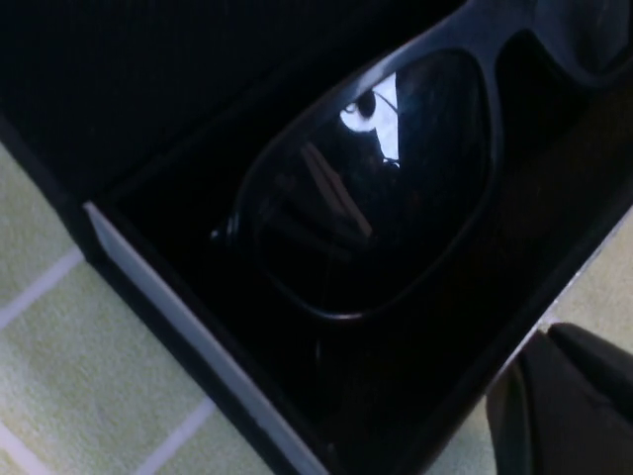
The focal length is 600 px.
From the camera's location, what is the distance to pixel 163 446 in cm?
12.6

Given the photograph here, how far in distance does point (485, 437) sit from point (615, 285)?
5.4cm

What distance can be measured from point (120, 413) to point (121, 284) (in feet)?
0.089

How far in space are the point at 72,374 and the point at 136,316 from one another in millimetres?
17

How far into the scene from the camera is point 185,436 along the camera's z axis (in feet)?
0.419

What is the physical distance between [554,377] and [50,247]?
0.106m

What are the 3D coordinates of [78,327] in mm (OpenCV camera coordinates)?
(-50, 18, 130)

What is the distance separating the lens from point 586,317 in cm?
15.2

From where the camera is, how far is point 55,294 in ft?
0.429

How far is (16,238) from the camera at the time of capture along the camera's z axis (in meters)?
0.132

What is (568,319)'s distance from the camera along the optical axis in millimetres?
151

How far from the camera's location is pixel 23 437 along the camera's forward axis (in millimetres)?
122

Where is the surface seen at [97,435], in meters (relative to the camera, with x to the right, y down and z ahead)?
(-0.044, 0.039, 0.124)

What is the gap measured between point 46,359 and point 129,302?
2.0 centimetres

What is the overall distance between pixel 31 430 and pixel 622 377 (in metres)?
0.109

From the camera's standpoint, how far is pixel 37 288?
13.0 centimetres

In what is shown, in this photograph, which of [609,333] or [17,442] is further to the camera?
[609,333]

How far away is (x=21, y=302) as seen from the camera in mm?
129

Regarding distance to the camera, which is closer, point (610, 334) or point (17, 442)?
point (17, 442)

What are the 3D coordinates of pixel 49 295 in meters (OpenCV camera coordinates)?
(-0.057, 0.011, 0.130)
